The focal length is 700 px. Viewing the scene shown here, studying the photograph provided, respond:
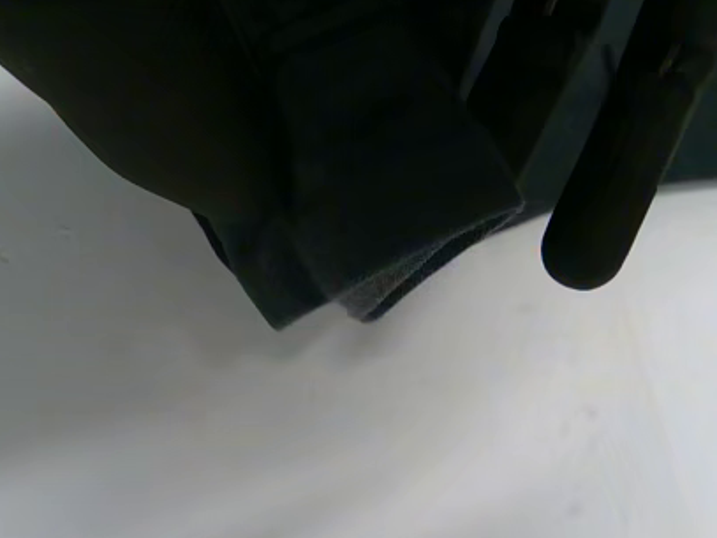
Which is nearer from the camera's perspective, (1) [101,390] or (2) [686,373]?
(1) [101,390]

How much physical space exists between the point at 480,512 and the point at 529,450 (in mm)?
28

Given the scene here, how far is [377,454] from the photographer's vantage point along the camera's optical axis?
20.6 centimetres

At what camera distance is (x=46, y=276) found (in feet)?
0.565

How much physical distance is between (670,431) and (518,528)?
3.17 inches

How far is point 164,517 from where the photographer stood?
0.178m

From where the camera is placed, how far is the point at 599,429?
248 mm

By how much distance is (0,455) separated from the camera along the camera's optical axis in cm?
16.4

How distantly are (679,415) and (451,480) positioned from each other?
109mm

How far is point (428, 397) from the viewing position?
0.710 feet

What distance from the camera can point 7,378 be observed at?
16.6 centimetres

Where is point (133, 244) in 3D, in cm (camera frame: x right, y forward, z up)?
(-5.9, 18.3, 0.7)

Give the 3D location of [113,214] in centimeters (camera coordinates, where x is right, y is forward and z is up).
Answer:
(-6.4, 18.1, 1.4)

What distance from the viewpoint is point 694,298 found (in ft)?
0.925

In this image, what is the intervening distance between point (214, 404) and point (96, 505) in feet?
0.122

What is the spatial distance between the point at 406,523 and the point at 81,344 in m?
0.107

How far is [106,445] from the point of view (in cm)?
17.4

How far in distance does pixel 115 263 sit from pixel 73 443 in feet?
0.150

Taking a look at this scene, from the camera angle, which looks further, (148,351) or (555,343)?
(555,343)

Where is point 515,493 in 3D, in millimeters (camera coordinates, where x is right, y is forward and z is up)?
(52, 227, -73)

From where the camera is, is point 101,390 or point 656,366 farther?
point 656,366
